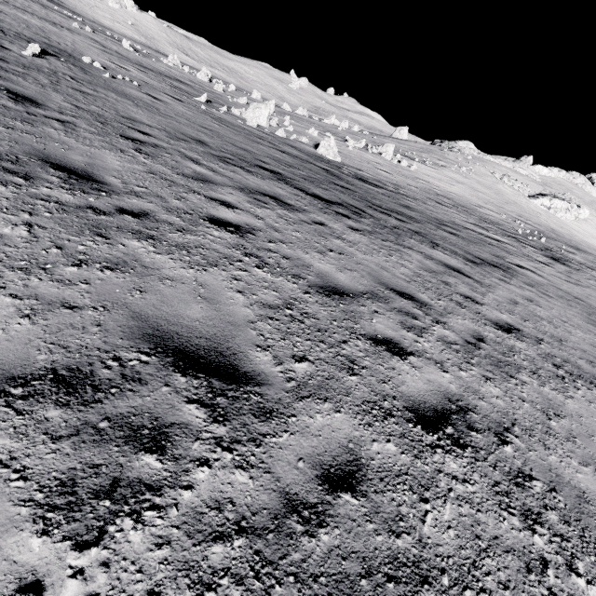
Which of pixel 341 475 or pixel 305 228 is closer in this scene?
pixel 341 475

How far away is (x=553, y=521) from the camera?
2549 mm

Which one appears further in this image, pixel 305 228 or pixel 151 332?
pixel 305 228

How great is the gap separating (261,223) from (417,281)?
3.50 m

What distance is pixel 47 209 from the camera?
11.4 ft

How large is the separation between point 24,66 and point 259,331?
471 inches

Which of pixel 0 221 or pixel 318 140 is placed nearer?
pixel 0 221

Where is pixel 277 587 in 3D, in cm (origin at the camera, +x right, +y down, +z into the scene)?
(-11, 149, 154)

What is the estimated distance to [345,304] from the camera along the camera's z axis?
4324mm

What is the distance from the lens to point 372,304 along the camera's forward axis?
15.3 feet

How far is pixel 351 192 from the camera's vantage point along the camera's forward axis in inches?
500

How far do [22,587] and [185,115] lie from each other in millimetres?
14957

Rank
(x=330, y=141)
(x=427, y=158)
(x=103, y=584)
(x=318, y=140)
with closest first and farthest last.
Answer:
1. (x=103, y=584)
2. (x=330, y=141)
3. (x=318, y=140)
4. (x=427, y=158)

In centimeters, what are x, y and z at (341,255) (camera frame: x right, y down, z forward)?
(86, -84, 591)

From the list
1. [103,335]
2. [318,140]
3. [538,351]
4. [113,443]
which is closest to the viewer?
[113,443]

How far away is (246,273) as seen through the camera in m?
3.97

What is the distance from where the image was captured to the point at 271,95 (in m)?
77.6

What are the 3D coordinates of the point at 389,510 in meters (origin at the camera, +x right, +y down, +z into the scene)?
(0.64, 1.49, 2.08)

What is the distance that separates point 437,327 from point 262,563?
420 cm

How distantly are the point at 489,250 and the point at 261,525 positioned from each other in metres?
15.8

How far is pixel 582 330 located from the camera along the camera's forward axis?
27.8 feet

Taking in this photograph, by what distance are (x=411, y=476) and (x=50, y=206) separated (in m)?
4.74

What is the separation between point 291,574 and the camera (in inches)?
63.1
